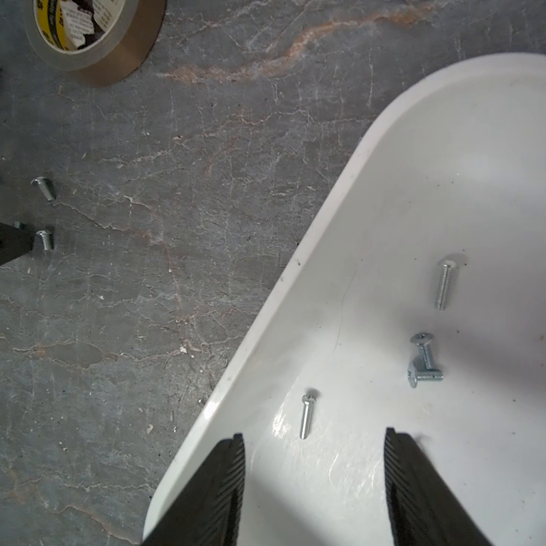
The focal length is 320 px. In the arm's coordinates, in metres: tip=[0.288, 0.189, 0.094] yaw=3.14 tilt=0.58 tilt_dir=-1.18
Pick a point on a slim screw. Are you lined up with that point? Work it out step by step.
Slim screw: at (306, 398)
Spot straight below the gripper: (352, 391)
Offset right in the image ≈ -0.025 m
Offset up in the image ≈ -0.004 m
Image right, in the arm's axes = (cos(yaw), sin(yaw)) = (cos(3.14), sin(3.14)) = (-1.000, 0.002)
Image up, in the arm's axes = (-sin(yaw), cos(yaw)) = (-0.002, -1.000)
Move = offset right × image right + offset up × image up = -0.025 × (-1.000, 0.002) + (-0.004) × (-0.002, -1.000) = (0.025, 0.004) m
Target = tip + move = (0.288, 0.189) + (0.025, 0.004) = (0.313, 0.193) m
Distance to move = √(0.025² + 0.004²) = 0.025 m
Lined up (within 0.02 m)? 0.025 ≥ 0.02, so no
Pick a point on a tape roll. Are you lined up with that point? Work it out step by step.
Tape roll: at (107, 58)
Spot straight below the gripper: (352, 391)
Offset right in the image ≈ -0.155 m
Offset up in the image ≈ 0.188 m
Image right, in the arm's axes = (cos(yaw), sin(yaw)) = (cos(3.14), sin(3.14)) = (-1.000, 0.002)
Image up, in the arm's axes = (-sin(yaw), cos(yaw)) = (-0.002, -1.000)
Move = offset right × image right + offset up × image up = -0.155 × (-1.000, 0.002) + 0.188 × (-0.002, -1.000) = (0.155, -0.188) m
Target = tip + move = (0.288, 0.189) + (0.155, -0.188) = (0.443, 0.001) m
Distance to move = √(0.155² + (-0.188)²) = 0.244 m
Lined up (within 0.02 m)? 0.244 ≥ 0.02, so no
